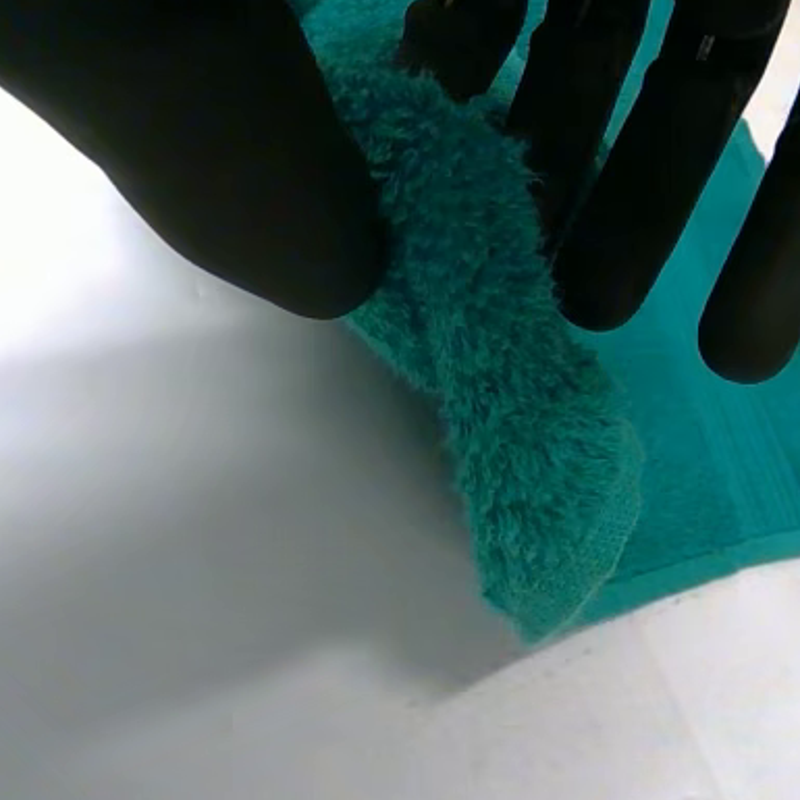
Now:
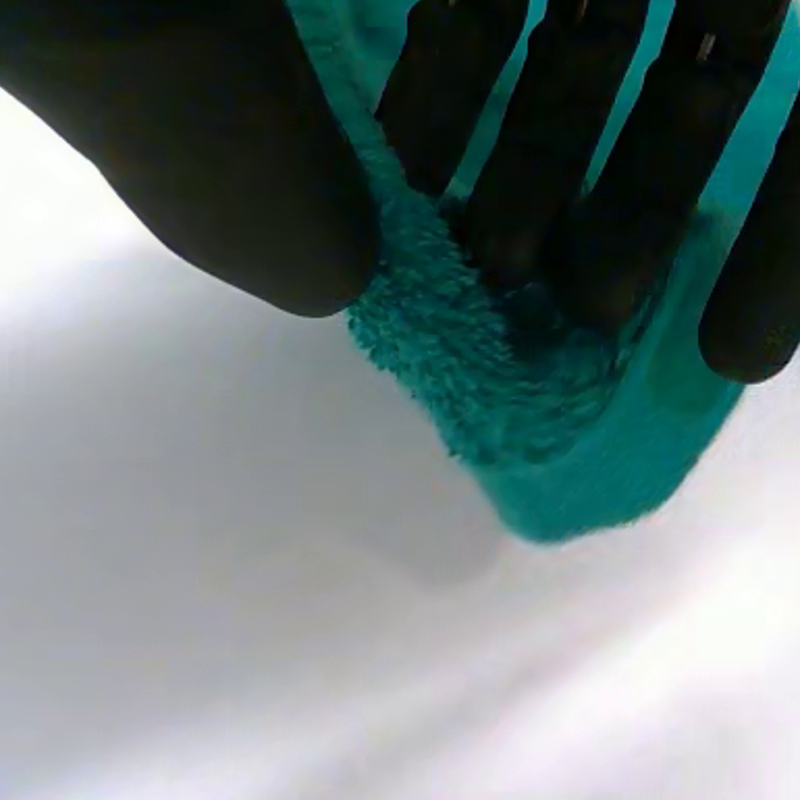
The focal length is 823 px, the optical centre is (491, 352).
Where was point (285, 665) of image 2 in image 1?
out of view
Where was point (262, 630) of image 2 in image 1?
out of view
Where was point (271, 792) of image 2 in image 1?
out of view
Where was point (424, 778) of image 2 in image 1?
out of view
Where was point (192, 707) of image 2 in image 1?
out of view
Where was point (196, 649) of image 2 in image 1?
out of view
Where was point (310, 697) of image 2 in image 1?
out of view
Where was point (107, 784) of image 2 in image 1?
out of view
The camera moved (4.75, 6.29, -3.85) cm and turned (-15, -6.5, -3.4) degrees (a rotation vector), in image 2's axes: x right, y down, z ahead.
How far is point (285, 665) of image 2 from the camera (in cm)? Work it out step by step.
In image 1: out of view, so can't triangulate
Depth by eye ≈ 18.4 cm
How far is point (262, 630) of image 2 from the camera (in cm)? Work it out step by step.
In image 1: out of view, so can't triangulate
Depth by eye ≈ 18.4 cm
